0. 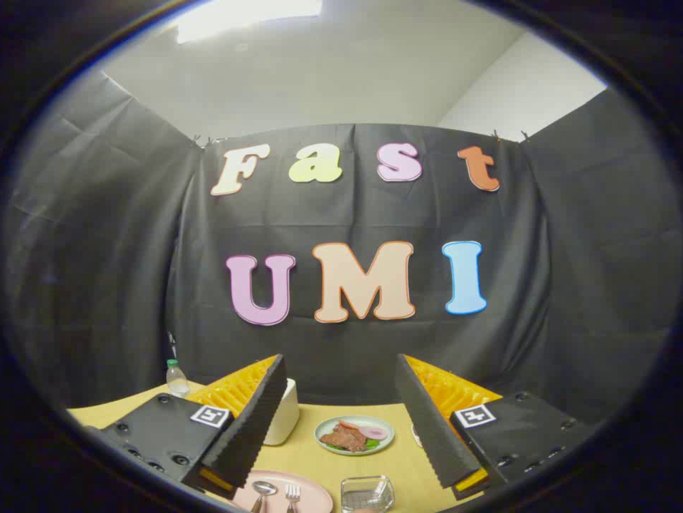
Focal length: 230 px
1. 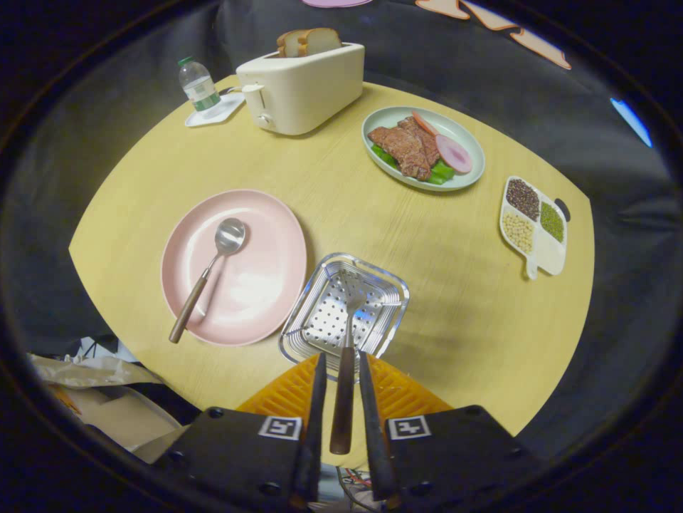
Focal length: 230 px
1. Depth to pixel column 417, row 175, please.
26.7cm
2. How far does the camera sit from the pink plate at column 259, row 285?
27.0cm
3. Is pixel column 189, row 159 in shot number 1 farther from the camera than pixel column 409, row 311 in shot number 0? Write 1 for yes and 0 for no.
0
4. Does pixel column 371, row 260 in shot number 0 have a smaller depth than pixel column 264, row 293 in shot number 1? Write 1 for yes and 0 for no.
0
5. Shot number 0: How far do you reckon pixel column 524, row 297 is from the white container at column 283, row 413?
95.2cm
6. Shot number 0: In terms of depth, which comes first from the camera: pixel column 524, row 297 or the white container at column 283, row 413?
the white container at column 283, row 413
